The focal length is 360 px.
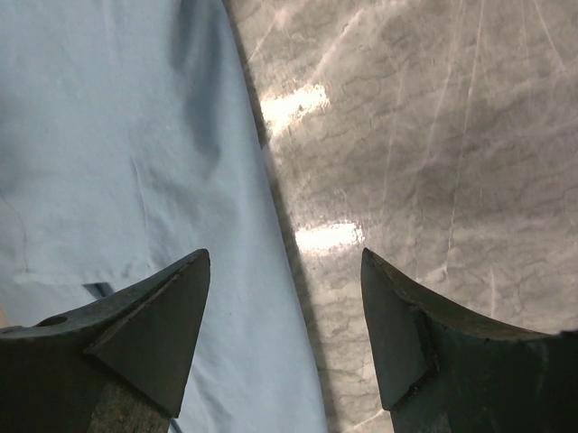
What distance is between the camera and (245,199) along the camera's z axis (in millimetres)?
197

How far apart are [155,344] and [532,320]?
17.4 centimetres

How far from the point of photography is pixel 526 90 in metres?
0.14

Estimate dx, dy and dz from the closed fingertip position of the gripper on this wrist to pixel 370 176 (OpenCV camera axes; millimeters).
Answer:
(41, -37, 23)

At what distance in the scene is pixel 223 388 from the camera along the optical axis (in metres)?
0.26

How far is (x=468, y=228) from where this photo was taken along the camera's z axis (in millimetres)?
167

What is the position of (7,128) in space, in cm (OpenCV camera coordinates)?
(-19.0, -5.7, 23.1)

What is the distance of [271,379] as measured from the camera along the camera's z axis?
23.9 cm

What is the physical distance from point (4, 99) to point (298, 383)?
0.26 m

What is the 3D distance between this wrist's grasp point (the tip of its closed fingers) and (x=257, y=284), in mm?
72

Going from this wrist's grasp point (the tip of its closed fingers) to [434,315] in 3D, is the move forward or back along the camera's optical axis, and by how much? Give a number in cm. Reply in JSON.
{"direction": "back", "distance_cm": 7.0}

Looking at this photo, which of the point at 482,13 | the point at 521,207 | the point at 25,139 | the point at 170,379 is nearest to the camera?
the point at 170,379

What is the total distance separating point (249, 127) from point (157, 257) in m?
0.11

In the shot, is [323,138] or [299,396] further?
[299,396]

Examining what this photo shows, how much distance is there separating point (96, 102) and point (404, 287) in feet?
0.65

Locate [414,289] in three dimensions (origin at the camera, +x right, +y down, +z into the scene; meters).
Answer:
(0.033, 0.021, 0.100)

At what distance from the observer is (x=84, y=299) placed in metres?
0.27

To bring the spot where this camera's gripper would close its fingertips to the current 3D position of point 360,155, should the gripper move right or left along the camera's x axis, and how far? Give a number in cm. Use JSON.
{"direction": "right", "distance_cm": 3.6}

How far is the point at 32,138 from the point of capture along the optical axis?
22.7 centimetres

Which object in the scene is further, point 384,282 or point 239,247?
point 239,247

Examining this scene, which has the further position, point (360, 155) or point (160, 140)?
point (160, 140)

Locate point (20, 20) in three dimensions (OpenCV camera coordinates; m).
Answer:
(-0.156, -0.110, 0.199)

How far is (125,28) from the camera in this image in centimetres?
18.2

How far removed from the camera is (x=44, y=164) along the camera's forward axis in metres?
0.23

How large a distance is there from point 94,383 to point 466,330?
0.232 ft

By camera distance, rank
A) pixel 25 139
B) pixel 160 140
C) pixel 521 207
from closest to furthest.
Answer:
pixel 521 207 → pixel 160 140 → pixel 25 139
